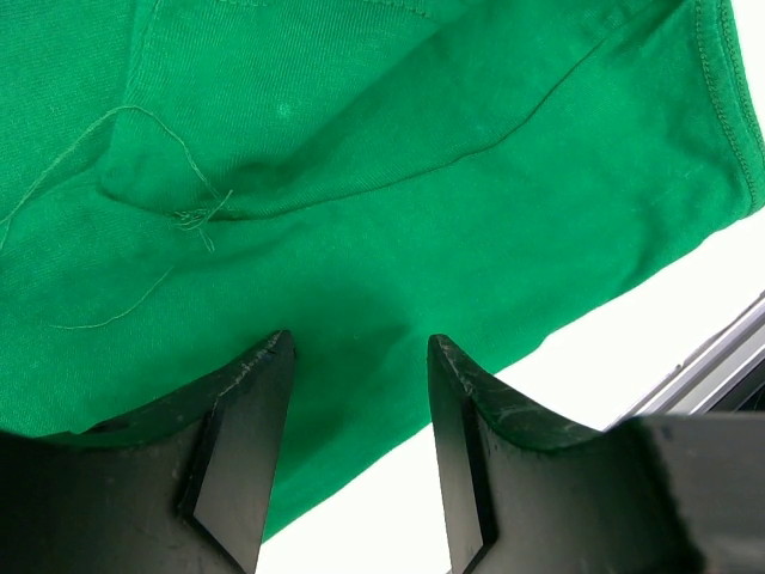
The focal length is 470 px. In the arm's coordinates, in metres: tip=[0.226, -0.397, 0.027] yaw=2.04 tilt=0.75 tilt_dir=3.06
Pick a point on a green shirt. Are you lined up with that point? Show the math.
Green shirt: pixel (418, 156)
Where the gripper would land if lowered straight down: (348, 337)
Gap right in the picture ≈ 0.024 m
Gap up in the picture ≈ 0.057 m
Picture right, in the arm's axes = (cos(yaw), sin(yaw)) = (cos(2.04), sin(2.04)) = (-0.452, 0.892)
Picture up, in the arm's axes = (-sin(yaw), cos(yaw)) = (-0.892, -0.452)
Move = gap right × picture right + gap up × picture up = 0.024 × (-0.452, 0.892) + 0.057 × (-0.892, -0.452) = (-0.062, -0.004) m
Target = tip + move = (0.226, -0.397) + (-0.062, -0.004) = (0.164, -0.401) m
Length of the move = √((-0.062)² + (-0.004)²) = 0.062 m
Lined up (within 0.02 m)? 0.062 ≥ 0.02, so no
